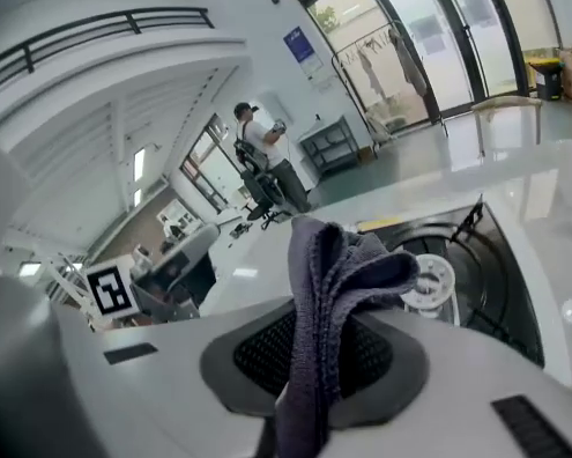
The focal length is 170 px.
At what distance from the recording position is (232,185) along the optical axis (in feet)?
14.634

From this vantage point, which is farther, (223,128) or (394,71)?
(223,128)

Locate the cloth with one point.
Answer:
(326, 292)

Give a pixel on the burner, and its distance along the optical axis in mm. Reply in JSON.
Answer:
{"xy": [429, 276], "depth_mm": 163}

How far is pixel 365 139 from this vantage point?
2.209 metres

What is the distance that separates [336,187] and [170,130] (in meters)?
3.745

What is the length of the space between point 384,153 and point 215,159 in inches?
150.88

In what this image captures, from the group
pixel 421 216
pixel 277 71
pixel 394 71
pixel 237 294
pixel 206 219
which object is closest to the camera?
pixel 421 216

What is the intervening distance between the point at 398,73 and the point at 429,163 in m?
1.424

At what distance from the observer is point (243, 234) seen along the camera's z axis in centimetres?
412.6

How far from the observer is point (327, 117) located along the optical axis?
2.236 meters

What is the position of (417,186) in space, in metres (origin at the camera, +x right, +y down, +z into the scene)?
(0.341, -0.107, 0.367)

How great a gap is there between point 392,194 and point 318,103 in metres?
2.449

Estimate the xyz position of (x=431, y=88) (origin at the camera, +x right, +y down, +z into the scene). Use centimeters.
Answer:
(188.4, -188.8, 139.0)

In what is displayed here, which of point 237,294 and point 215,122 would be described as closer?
point 237,294

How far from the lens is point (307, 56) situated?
1.695m

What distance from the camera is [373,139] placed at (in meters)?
2.086

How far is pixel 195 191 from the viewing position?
17.437 ft

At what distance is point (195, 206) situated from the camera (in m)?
5.604
